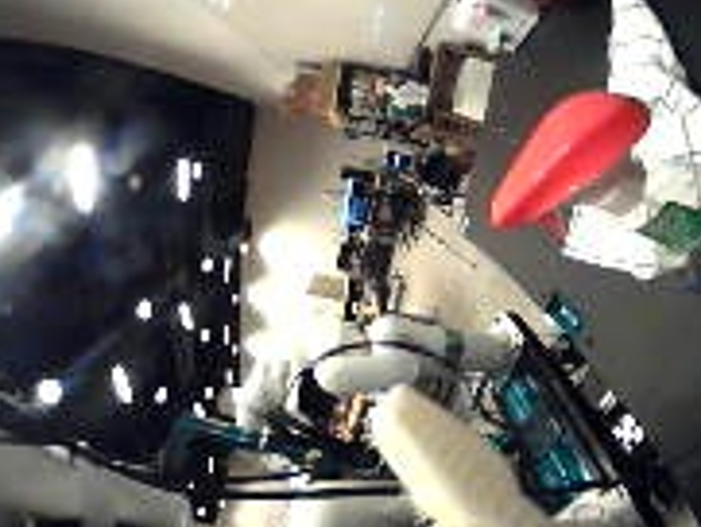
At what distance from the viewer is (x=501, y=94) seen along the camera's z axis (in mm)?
697

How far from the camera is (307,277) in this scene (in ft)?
21.019

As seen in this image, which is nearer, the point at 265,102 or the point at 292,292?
the point at 265,102

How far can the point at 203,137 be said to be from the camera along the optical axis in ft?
14.326

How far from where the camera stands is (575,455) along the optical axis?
354 mm

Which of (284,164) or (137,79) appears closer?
(137,79)

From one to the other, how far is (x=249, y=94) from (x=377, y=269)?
3910 mm

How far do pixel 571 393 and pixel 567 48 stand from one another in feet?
2.134

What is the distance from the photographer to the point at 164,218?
3929 mm

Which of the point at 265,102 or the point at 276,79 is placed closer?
the point at 276,79

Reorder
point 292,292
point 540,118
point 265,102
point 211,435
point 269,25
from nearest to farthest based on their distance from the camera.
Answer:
point 540,118, point 211,435, point 269,25, point 265,102, point 292,292

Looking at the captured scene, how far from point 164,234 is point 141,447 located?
3.616 metres

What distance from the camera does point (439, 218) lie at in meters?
3.623

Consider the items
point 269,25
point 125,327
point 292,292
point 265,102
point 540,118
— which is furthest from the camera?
point 292,292

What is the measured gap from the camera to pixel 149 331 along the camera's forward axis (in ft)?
12.914

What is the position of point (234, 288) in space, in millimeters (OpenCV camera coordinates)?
(-2684, 590, 6539)

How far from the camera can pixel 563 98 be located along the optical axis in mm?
430

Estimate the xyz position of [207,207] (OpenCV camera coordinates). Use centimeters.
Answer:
(-258.5, -100.9, 494.4)

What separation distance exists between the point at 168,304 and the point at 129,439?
2.338 meters

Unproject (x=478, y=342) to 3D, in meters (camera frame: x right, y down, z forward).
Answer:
(0.288, 0.180, 0.624)

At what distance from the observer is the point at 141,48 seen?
195.4 centimetres

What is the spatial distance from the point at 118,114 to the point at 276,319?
5243mm

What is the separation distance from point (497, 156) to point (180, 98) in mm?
4604
